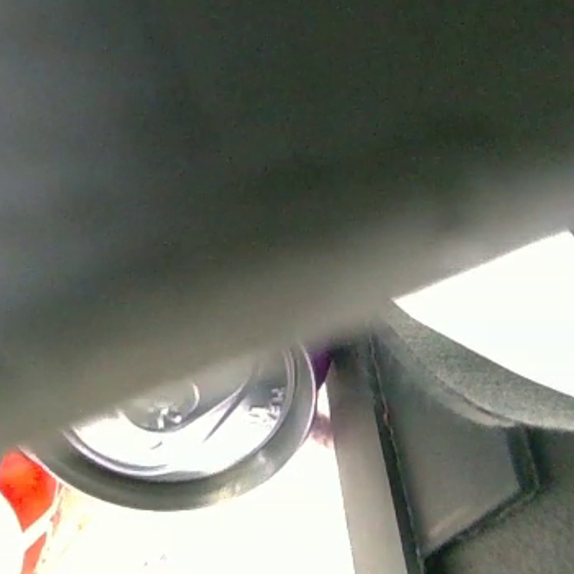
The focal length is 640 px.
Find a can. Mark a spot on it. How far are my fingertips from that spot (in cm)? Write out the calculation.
Where the fingertips would meet: pixel (174, 278), depth: about 14.9 cm
Can: pixel (197, 442), depth: about 11.7 cm
Ahead = object depth - fingertip depth = 11.7 - 14.9 = -3.2 cm
Right of the fingertips: about 0.6 cm
Down from the fingertips: about 2.6 cm
Distance = sqrt(ahead^2 + right^2 + down^2) = sqrt((-3.2)^2 + 0.6^2 + 2.6^2) = 4.2 cm
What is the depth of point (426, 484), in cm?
7.4
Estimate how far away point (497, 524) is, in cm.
6.0
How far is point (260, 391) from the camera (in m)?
0.11
